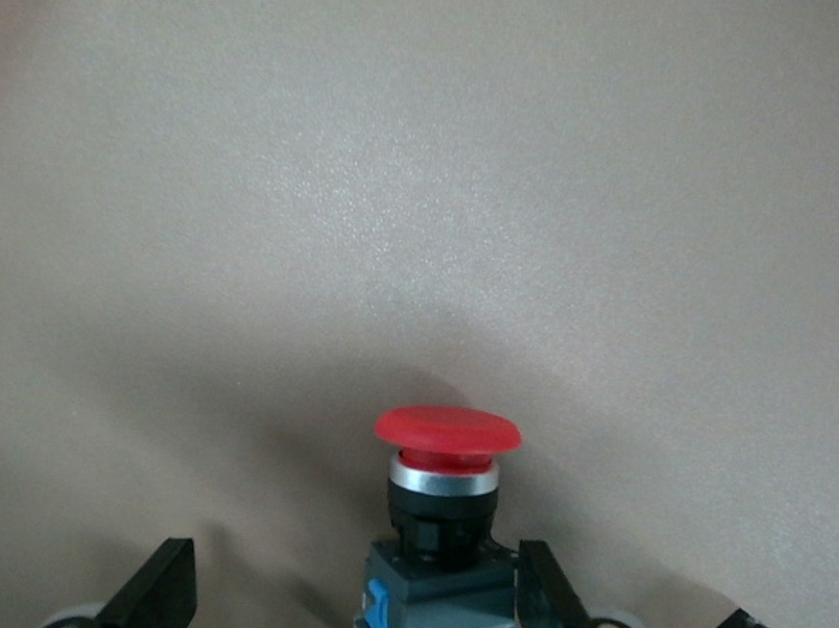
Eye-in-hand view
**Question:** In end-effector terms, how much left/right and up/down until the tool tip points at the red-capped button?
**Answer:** Jog 2.5 centimetres right and 4.1 centimetres up.

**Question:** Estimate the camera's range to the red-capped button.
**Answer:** That's 13.6 centimetres.

